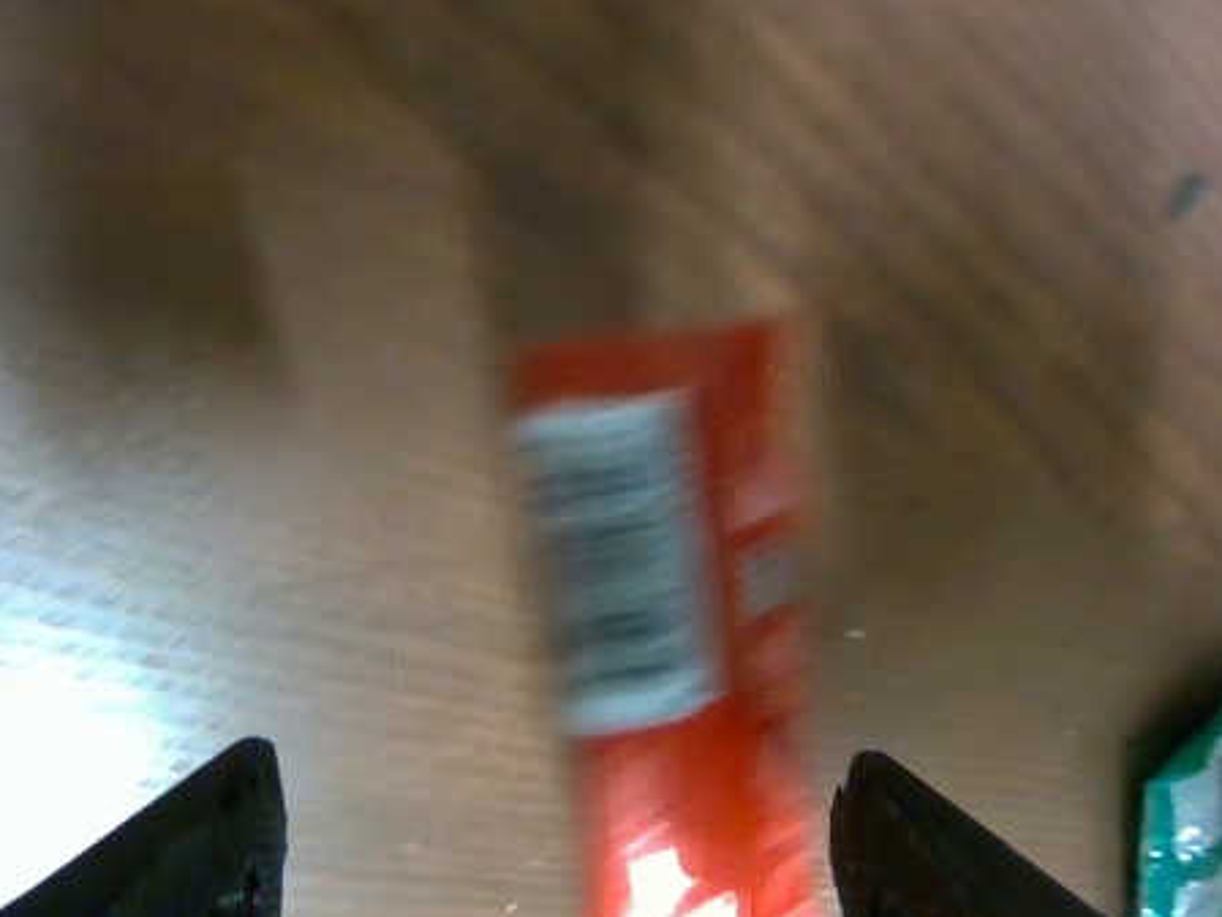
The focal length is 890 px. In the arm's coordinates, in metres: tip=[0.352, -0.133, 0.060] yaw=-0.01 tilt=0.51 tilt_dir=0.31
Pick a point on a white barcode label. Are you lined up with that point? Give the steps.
White barcode label: pixel (605, 447)
Spot straight below the gripper: (373, 570)
Error right in the picture ≈ 0.046 m
Error up in the picture ≈ 0.017 m
Picture right, in the arm's axes = (cos(yaw), sin(yaw)) = (cos(-0.01), sin(-0.01)) = (1.000, -0.010)
Picture up, in the arm's axes = (-sin(yaw), cos(yaw)) = (0.010, 1.000)
Move = error right * picture right + error up * picture up = 0.046 * (1.000, -0.010) + 0.017 * (0.010, 1.000) = (0.046, 0.017) m
New position = tip + move = (0.352, -0.133) + (0.046, 0.017) = (0.398, -0.116) m
Distance to move = sqrt(0.046^2 + 0.017^2) = 0.049 m
Lined up (within 0.02 m)? 0.049 >= 0.02, so no
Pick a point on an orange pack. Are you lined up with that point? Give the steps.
Orange pack: pixel (659, 472)
Spot straight below the gripper: (373, 570)
Error right in the picture ≈ 0.059 m
Error up in the picture ≈ 0.011 m
Picture right, in the arm's axes = (cos(yaw), sin(yaw)) = (cos(-0.01), sin(-0.01)) = (1.000, -0.010)
Picture up, in the arm's axes = (-sin(yaw), cos(yaw)) = (0.010, 1.000)
Move = error right * picture right + error up * picture up = 0.059 * (1.000, -0.010) + 0.011 * (0.010, 1.000) = (0.059, 0.010) m
New position = tip + move = (0.352, -0.133) + (0.059, 0.010) = (0.411, -0.123) m
Distance to move = sqrt(0.059^2 + 0.010^2) = 0.060 m
Lined up (within 0.02 m)? 0.060 >= 0.02, so no
